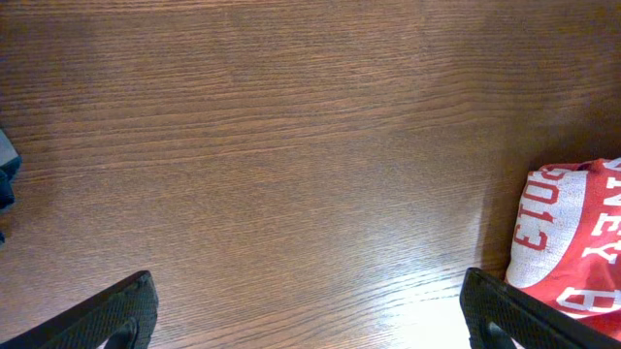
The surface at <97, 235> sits 22.6 cm from the camera.
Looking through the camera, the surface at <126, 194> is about 22.6 cm away.
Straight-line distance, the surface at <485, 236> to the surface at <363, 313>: 13.4 cm.
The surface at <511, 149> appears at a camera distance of 28.2 cm.
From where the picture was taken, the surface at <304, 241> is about 25.7 cm away.
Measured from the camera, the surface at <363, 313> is 27.8 cm away.
